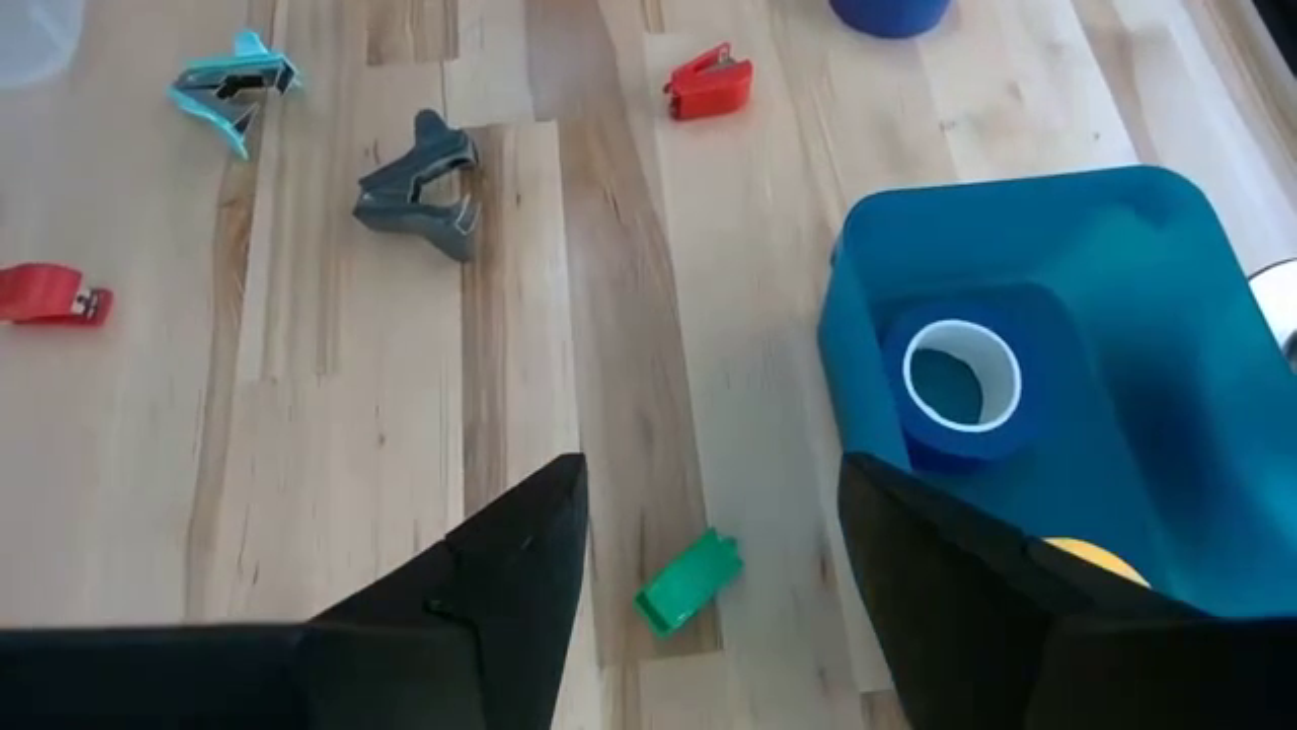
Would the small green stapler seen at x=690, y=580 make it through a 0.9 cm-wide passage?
no
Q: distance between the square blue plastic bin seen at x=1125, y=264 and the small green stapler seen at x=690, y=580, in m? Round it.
approx. 0.20 m
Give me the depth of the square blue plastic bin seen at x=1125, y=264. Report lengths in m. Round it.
approx. 0.25 m
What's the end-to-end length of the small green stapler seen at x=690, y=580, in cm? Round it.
approx. 4 cm
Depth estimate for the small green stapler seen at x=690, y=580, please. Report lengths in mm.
approx. 221 mm
